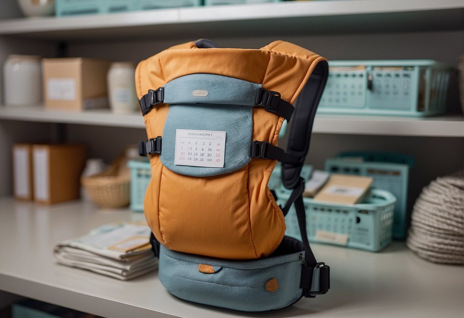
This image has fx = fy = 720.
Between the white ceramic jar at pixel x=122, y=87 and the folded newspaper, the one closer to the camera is the folded newspaper.
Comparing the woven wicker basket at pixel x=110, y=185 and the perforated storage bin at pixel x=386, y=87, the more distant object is the woven wicker basket.
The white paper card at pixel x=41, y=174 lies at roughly 1.99 m from the camera.
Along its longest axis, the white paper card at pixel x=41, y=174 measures 0.14 m.
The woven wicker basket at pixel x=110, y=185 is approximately 0.12 m in width.
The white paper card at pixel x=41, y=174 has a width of 0.04 m.
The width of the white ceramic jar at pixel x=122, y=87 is 0.07 m.
